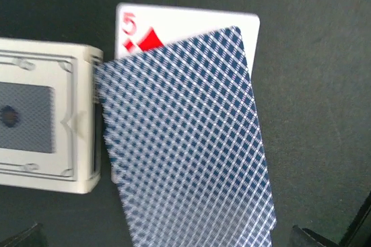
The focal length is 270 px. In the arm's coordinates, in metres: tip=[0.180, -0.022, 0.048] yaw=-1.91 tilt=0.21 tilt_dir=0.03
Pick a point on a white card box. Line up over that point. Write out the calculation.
White card box: at (17, 117)
Where the gripper would land: (173, 202)
Offset right in the image ≈ -0.066 m
Offset up in the image ≈ 0.042 m
Image right, in the arm's axes = (cos(yaw), sin(yaw)) = (cos(-1.91), sin(-1.91)) = (-0.333, -0.943)
Image up, in the arm's axes = (-sin(yaw), cos(yaw)) = (0.943, -0.333)
Move = offset right × image right + offset up × image up = -0.066 × (-0.333, -0.943) + 0.042 × (0.943, -0.333) = (0.062, 0.048) m
Target = tip + move = (0.180, -0.022) + (0.062, 0.048) = (0.242, 0.026) m
Distance to move = √(0.062² + 0.048²) = 0.078 m
Lined up already (within 0.02 m)? 0.078 ≥ 0.02, so no
